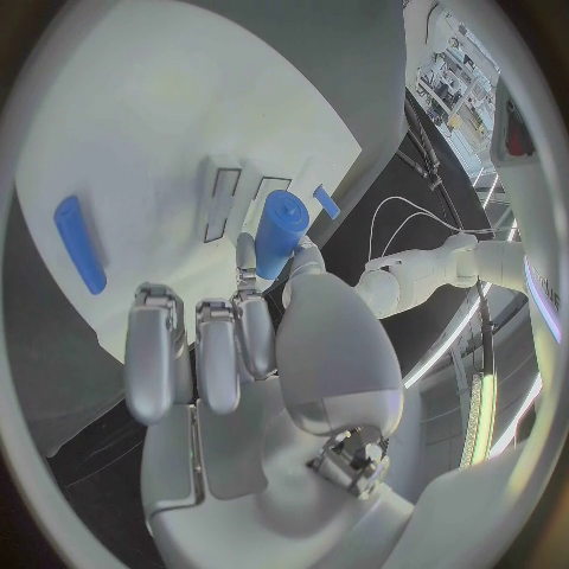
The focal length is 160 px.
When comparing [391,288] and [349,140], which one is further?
[391,288]

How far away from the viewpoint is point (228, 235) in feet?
0.44

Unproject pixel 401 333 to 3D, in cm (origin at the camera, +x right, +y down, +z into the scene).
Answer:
(72.8, 23.9, 77.1)

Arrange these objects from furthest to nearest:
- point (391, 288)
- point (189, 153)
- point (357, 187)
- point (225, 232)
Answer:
1. point (357, 187)
2. point (391, 288)
3. point (225, 232)
4. point (189, 153)

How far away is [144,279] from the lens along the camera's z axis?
0.342 ft

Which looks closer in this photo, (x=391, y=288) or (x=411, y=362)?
(x=391, y=288)

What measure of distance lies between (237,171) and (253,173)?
12 mm

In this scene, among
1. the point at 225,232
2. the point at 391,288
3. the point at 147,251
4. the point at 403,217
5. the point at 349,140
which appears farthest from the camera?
the point at 403,217

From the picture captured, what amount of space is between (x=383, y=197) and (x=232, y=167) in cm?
68.8

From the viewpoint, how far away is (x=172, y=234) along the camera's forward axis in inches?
4.00

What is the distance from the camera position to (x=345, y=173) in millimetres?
261

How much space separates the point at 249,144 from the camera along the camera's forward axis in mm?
96

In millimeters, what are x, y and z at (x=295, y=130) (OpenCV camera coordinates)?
(14, -105, 113)

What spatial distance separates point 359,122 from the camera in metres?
0.16

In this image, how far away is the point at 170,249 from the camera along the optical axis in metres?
0.11

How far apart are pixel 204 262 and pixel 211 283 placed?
1.94 inches

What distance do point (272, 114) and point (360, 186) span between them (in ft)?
1.49

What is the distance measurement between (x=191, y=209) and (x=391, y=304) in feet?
1.17

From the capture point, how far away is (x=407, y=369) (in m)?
0.78

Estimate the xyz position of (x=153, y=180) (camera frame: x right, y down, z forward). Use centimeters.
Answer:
(-7.0, -4.6, 6.6)

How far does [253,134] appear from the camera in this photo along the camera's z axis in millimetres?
92

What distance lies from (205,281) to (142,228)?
0.11 meters

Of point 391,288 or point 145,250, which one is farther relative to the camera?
point 391,288
